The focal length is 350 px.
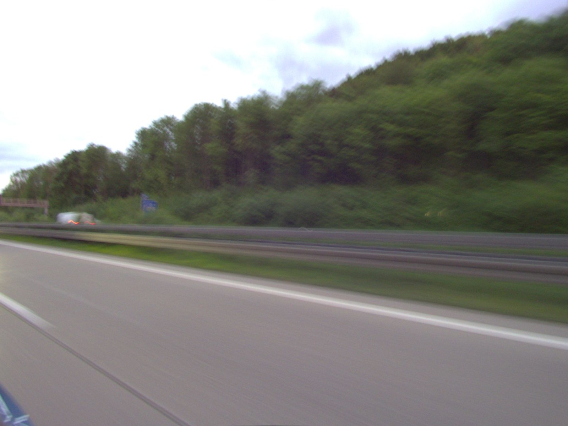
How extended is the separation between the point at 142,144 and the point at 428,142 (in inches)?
2474

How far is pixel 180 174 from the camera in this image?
75431 millimetres

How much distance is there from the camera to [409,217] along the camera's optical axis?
1267 inches

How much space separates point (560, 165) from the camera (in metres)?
28.2

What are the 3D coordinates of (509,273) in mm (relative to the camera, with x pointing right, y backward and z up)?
(3602, -5786, -946)

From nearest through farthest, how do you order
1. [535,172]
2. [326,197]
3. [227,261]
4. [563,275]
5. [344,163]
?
[563,275] → [227,261] → [535,172] → [326,197] → [344,163]

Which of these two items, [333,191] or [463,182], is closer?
[463,182]

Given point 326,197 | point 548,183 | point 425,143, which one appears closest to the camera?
point 548,183

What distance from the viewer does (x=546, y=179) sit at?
95.5ft

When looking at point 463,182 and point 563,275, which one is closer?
point 563,275

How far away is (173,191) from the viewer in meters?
74.0

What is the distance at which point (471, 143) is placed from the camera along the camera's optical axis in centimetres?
4122

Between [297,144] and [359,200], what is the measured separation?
13336mm

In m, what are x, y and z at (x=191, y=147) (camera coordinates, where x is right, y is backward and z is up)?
(-20.09, -76.08, 13.78)

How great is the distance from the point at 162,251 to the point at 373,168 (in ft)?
103

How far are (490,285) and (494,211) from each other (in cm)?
2470

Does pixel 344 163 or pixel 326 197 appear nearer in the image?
pixel 326 197

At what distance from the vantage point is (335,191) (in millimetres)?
41872

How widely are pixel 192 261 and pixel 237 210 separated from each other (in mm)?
36696

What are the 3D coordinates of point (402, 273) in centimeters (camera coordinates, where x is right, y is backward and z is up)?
(254, -773, -126)

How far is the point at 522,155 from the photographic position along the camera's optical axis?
2989 cm

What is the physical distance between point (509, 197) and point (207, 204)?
3756cm

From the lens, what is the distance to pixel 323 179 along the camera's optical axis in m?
46.7
